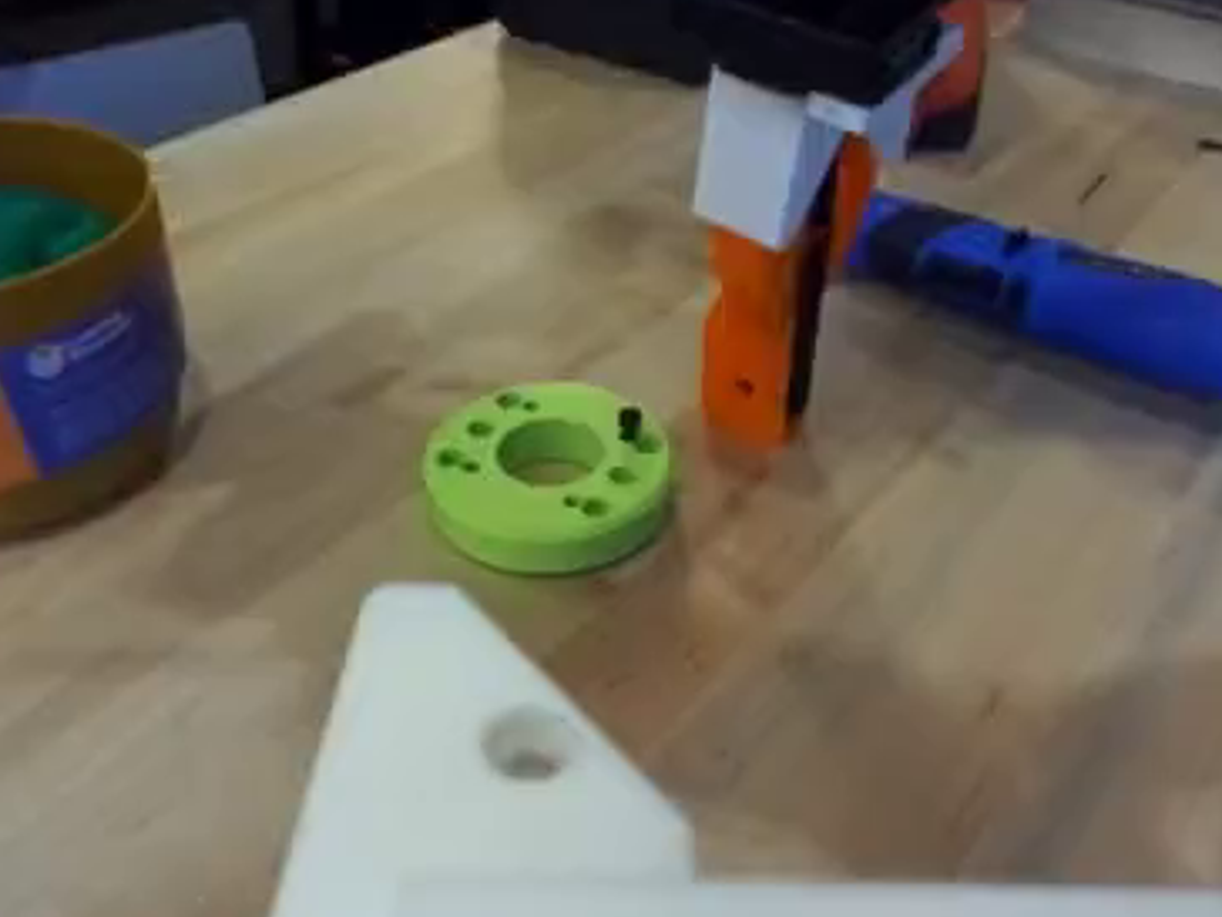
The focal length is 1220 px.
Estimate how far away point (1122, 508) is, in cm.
45.0
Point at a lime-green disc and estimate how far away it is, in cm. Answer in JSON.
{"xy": [548, 458], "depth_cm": 45.2}
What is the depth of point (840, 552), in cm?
42.5
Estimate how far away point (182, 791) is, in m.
0.34
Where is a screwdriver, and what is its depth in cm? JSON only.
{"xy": [1102, 307], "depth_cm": 50.0}
